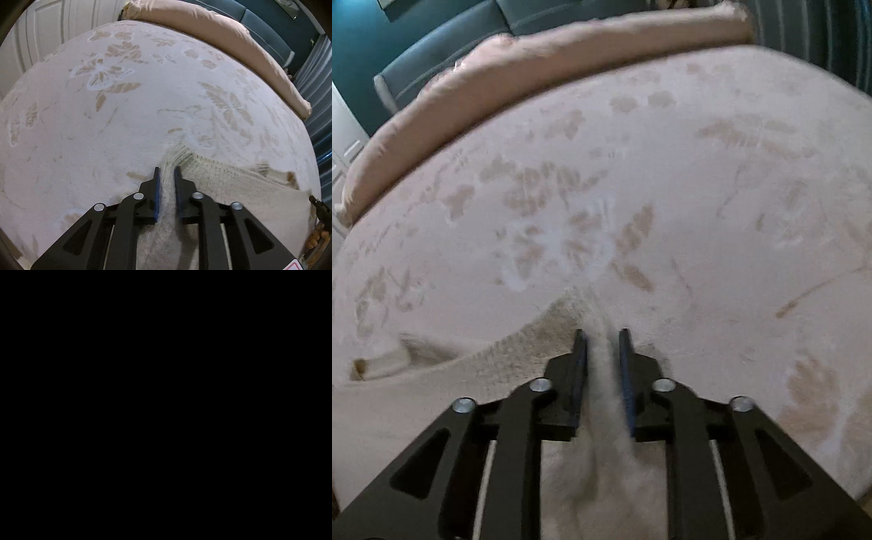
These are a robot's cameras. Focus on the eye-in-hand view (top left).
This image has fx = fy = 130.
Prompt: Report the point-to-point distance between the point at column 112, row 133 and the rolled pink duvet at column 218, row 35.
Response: 709 millimetres

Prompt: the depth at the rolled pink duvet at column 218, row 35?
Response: 461 millimetres

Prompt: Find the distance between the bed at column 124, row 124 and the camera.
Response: 140 millimetres

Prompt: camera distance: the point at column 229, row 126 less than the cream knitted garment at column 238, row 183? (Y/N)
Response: N

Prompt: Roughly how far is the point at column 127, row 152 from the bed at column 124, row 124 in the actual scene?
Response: 34 millimetres

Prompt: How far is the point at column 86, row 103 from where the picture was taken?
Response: 135 millimetres

